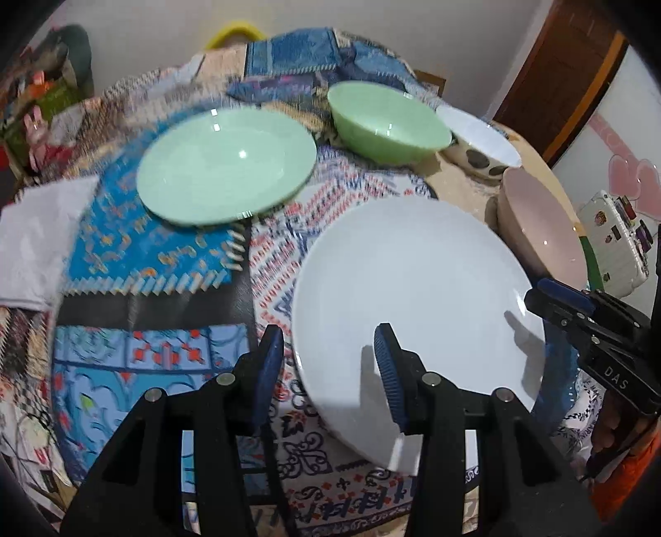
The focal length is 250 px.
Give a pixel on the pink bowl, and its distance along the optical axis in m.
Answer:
(541, 231), 0.237 m

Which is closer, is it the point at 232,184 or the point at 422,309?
the point at 422,309

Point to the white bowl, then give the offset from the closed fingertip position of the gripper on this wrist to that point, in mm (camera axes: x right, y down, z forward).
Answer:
(479, 140), offset (236, -237, 188)

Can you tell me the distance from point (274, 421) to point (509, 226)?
240mm

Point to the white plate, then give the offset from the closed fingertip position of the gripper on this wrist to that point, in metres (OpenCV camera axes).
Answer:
(417, 298), offset (0.055, -0.015, 0.023)

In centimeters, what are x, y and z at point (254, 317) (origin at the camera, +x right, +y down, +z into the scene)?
(-5.0, 3.3, 15.8)

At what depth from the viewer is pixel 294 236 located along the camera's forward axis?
0.604 ft

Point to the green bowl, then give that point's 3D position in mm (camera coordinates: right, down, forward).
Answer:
[388, 120], at (73, -189, 282)

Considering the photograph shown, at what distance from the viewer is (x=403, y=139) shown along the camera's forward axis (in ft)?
0.916

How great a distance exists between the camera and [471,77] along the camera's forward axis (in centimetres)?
138.0

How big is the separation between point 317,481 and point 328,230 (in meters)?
0.146

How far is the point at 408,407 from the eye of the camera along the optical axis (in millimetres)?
68

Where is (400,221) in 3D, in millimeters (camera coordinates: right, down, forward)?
(48, -32, 172)

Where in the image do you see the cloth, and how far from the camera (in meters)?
[165,264], 0.163 meters

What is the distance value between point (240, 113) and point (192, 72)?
457 mm

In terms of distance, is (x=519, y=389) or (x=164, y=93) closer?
(x=519, y=389)

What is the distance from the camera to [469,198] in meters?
0.242

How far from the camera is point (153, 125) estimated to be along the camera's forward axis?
0.216 metres

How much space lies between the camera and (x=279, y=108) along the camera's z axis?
273mm

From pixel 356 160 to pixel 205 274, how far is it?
0.588 feet

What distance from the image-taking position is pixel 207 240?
0.592 feet

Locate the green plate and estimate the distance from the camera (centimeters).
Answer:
(225, 165), 22.4 centimeters

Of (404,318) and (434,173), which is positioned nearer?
(404,318)
